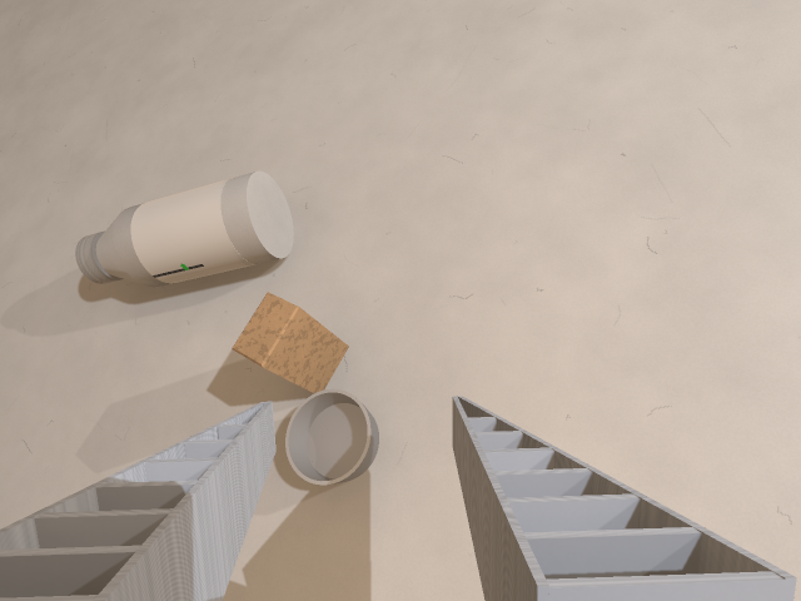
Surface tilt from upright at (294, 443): 9°
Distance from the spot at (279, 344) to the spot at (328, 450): 2.3 inches
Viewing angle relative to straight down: 30°
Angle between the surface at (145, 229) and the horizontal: 18°
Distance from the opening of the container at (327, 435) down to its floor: 0.5 inches
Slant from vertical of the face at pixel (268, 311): 90°
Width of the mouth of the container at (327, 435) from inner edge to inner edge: 1.5 inches
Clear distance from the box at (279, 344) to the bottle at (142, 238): 1.7 inches
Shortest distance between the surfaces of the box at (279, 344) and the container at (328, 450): 0.2 inches
